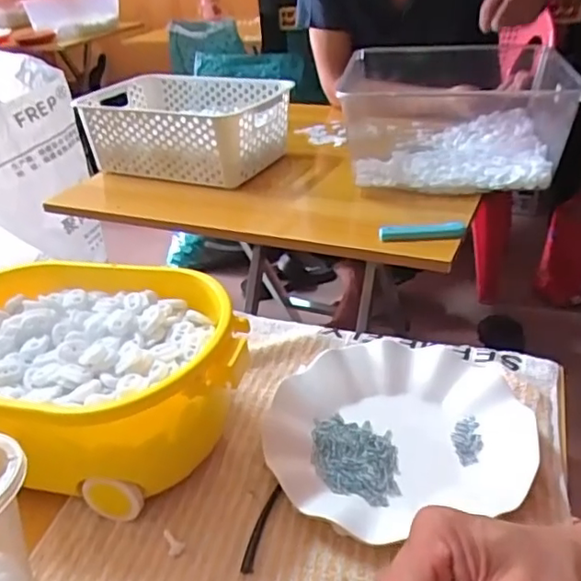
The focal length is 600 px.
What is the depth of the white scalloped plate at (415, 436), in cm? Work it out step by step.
Edges: (261, 441), (538, 441)
Physical size ~ 20.0 cm
Size in the image = 538 - 261 = 277 px
Distance from the camera = focal length * physical size / size in the image = 600 * 20.0 / 277 = 43.3 cm
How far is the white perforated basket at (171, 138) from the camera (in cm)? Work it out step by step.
Edges: (73, 107), (287, 118)
Physical size ~ 34.1 cm
Size in the image = sqrt((287 - 73)**2 + (118 - 107)**2) = 214 px
Distance from the camera = focal length * physical size / size in the image = 600 * 34.1 / 214 = 95.6 cm
